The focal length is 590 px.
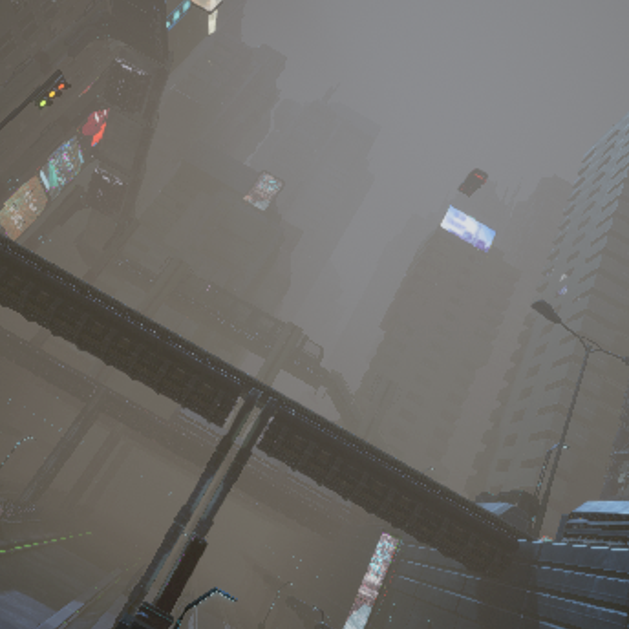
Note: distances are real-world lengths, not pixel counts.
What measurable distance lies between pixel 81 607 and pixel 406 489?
74.8 ft

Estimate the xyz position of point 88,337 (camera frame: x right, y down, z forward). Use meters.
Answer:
(-9.51, 0.74, 26.26)

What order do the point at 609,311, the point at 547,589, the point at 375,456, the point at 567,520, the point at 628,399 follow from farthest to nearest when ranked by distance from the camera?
the point at 609,311 > the point at 628,399 > the point at 375,456 > the point at 567,520 > the point at 547,589

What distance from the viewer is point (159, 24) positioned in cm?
5086

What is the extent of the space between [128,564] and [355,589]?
95.6ft

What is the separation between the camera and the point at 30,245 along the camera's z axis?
221 ft

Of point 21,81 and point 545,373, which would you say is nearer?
point 21,81

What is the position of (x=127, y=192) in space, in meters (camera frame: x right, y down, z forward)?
(-21.32, -14.48, 68.14)

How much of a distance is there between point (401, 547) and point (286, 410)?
1952 cm

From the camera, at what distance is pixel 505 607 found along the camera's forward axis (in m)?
25.5

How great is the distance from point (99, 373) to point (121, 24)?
124ft

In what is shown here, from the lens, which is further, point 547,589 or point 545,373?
point 545,373

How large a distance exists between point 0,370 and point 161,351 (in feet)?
166

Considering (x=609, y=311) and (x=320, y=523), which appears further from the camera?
(x=609, y=311)

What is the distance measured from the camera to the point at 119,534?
83.8 meters

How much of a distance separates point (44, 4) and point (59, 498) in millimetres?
58296

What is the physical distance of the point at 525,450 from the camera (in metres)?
62.9

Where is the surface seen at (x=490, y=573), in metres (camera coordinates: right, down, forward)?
(7.86, 11.07, 26.77)

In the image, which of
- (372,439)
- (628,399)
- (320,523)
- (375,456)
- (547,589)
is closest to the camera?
(547,589)

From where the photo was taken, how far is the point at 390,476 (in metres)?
26.3

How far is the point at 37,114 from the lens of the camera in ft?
207

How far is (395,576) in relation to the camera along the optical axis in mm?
39071

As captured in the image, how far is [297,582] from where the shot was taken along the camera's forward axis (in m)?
66.3
